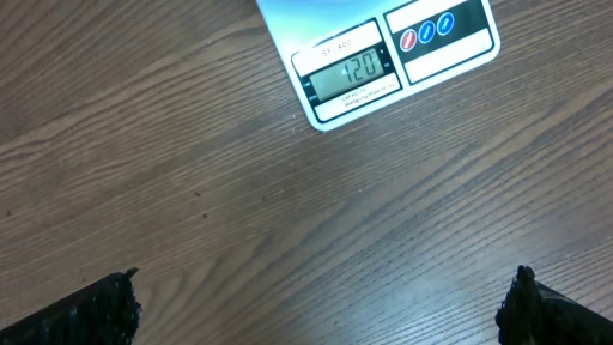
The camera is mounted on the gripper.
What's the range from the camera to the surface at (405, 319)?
32.9 cm.

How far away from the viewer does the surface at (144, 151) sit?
32.6 cm.

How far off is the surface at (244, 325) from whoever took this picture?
34.3 cm.

